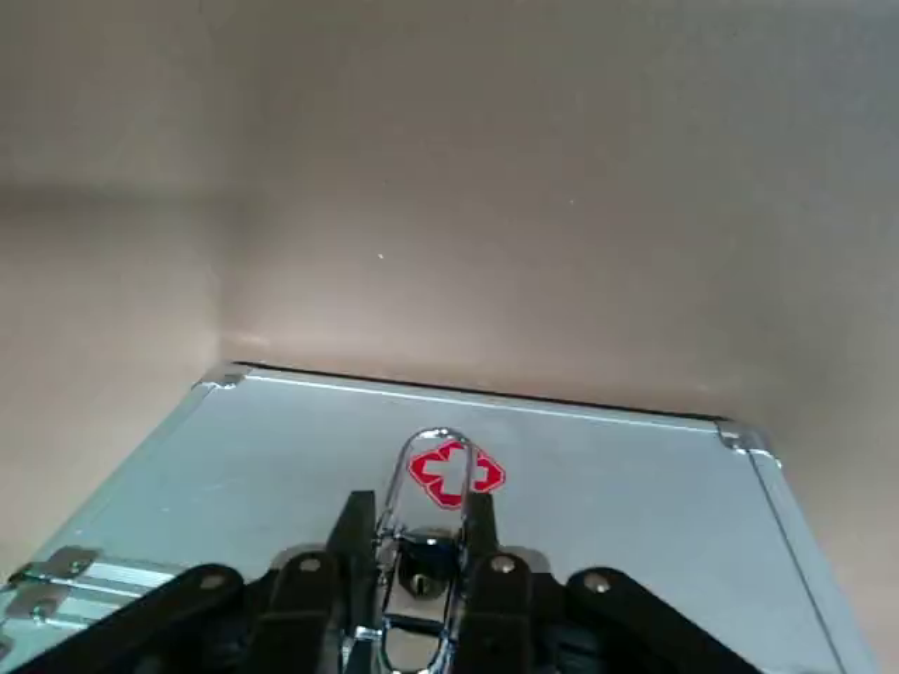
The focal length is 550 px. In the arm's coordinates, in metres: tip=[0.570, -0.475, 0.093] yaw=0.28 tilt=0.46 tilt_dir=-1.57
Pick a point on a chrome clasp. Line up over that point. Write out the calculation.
Chrome clasp: pixel (420, 552)
Where the gripper would land: (423, 521)
Offset right in the picture: about 0.003 m
Offset up in the picture: about 0.002 m
Picture right, in the arm's axes = (cos(yaw), sin(yaw)) = (cos(0.28), sin(0.28)) = (0.961, 0.276)
Picture up, in the arm's axes = (-sin(yaw), cos(yaw)) = (-0.276, 0.961)
Move = offset right * picture right + offset up * picture up = 0.003 * (0.961, 0.276) + 0.002 * (-0.276, 0.961) = (0.002, 0.003) m
Target = tip + move = (0.570, -0.475) + (0.002, 0.003) = (0.572, -0.472) m
Length of the move = sqrt(0.002^2 + 0.003^2) = 0.004 m
Lined up before the move (within 0.02 m)? 0.004 < 0.02, so yes
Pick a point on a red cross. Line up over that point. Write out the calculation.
Red cross: pixel (458, 476)
Where the gripper would land: (423, 521)
Offset right in the picture: about 0.006 m
Offset up in the picture: about -0.016 m (measured parallel to the ground, though from here the point appears above the landing spot)
Picture right, in the arm's axes = (cos(yaw), sin(yaw)) = (cos(0.28), sin(0.28)) = (0.961, 0.276)
Picture up, in the arm's axes = (-sin(yaw), cos(yaw)) = (-0.276, 0.961)
Move = offset right * picture right + offset up * picture up = 0.006 * (0.961, 0.276) + (-0.016) * (-0.276, 0.961) = (0.010, -0.014) m
Target = tip + move = (0.570, -0.475) + (0.010, -0.014) = (0.580, -0.489) m
Length of the move = sqrt(0.010^2 + (-0.014)^2) = 0.017 m
Lined up before the move (within 0.02 m)? 0.017 < 0.02, so yes
